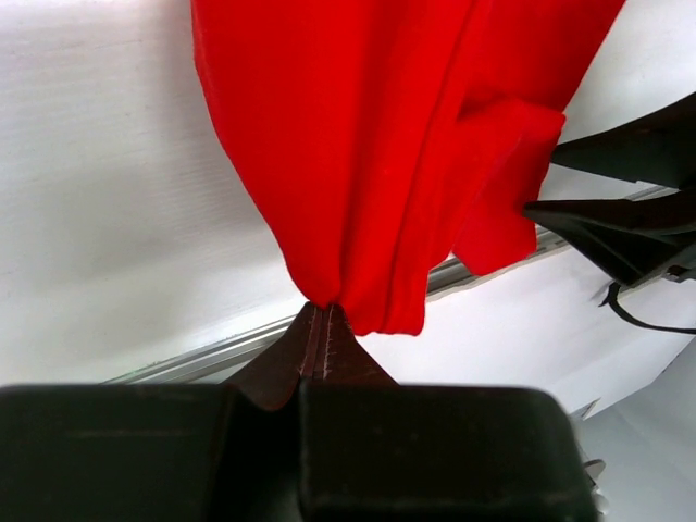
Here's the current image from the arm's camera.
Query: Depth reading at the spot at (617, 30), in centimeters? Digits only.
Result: 24.9
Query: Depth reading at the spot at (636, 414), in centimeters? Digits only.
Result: 102.3
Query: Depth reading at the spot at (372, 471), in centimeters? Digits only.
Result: 3.0
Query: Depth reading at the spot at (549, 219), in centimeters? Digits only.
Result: 26.6
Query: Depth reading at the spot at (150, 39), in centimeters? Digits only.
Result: 15.6
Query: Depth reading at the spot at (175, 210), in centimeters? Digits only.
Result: 20.3
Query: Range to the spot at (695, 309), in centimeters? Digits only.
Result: 70.2
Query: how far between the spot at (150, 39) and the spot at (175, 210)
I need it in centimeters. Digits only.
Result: 7.5
